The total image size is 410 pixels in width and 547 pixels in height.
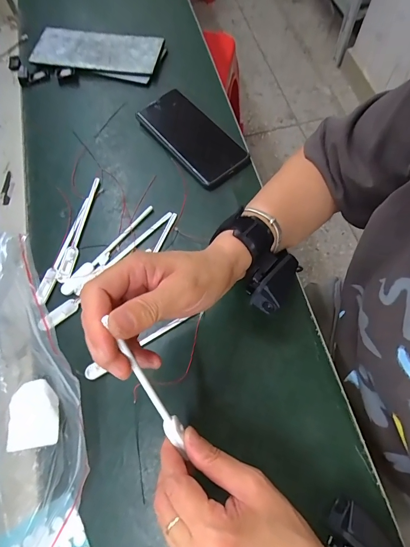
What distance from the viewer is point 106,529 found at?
11.19 inches

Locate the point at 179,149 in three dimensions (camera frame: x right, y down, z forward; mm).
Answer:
(-35, -165, 426)

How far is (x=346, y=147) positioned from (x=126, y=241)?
10.08 inches

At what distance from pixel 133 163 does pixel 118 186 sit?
0.040m

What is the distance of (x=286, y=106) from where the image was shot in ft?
4.723

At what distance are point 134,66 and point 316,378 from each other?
499 millimetres

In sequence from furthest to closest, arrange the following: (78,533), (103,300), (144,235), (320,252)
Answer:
(320,252) > (144,235) > (78,533) > (103,300)

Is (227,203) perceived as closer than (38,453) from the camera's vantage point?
No

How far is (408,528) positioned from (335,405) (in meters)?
0.253

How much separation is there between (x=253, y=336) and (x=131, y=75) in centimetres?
42.5

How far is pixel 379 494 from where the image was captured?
28.0 cm

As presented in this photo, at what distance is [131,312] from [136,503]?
0.204 meters

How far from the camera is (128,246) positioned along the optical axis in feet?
1.248

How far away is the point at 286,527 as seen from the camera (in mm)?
211

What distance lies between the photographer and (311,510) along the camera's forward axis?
274mm

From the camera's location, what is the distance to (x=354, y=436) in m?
0.301

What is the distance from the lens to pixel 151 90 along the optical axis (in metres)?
0.480

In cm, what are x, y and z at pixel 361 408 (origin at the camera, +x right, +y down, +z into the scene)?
(18.6, 16.1, 38.2)

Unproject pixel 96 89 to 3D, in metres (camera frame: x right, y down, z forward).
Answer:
(-0.162, -0.275, 0.479)

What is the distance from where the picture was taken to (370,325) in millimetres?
306

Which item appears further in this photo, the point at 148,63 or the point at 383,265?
the point at 148,63

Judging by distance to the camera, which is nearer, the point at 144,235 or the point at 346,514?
the point at 346,514

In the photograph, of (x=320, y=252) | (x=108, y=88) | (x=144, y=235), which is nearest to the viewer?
(x=144, y=235)
